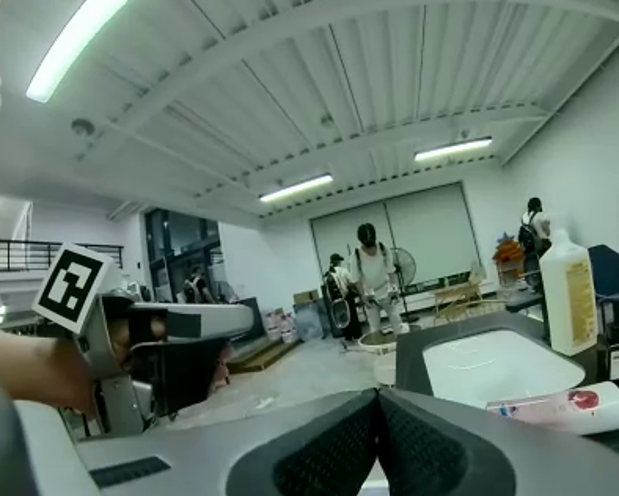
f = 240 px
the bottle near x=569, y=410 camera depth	0.13 meters
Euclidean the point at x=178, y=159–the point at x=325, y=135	1.93 meters
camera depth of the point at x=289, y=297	5.56 meters
